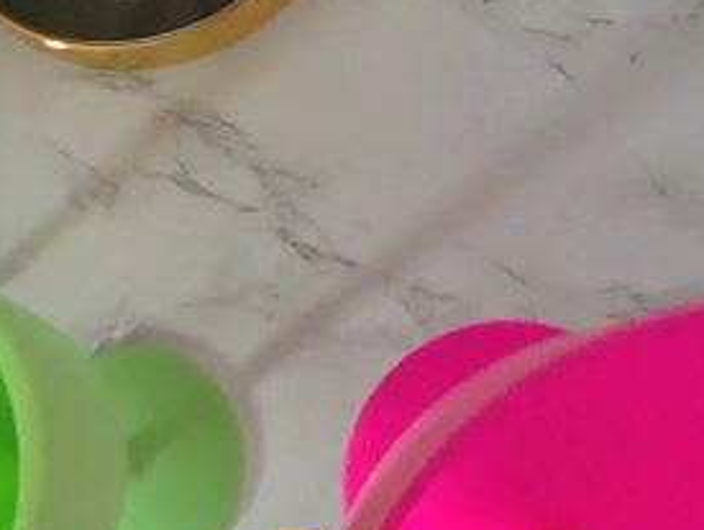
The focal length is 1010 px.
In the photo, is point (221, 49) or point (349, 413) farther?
point (221, 49)

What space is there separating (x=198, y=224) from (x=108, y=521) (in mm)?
153

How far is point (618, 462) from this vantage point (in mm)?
109

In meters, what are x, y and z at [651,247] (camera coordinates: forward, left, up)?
(0.322, -0.095, 0.006)

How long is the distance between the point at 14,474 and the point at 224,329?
0.286 ft

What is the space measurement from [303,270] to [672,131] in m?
0.128

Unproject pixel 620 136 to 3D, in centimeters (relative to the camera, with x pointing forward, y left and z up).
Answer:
(32.9, -8.7, 4.2)

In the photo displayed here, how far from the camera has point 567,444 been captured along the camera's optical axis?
10.8 cm

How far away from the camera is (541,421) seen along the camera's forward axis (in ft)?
0.348

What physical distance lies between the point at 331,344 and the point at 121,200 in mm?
89

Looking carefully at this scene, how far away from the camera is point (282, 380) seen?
330mm

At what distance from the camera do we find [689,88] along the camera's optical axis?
32.9 centimetres

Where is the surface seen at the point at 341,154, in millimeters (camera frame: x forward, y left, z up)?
(340, 4, 38)

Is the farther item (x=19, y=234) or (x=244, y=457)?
(x=19, y=234)

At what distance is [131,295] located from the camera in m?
0.341

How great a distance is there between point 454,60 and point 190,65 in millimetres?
93

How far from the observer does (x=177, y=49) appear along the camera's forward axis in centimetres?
34.3

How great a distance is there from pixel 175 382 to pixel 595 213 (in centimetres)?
14.7

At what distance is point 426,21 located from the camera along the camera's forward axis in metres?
0.344

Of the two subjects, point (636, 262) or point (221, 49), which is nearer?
point (636, 262)

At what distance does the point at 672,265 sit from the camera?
0.320 metres
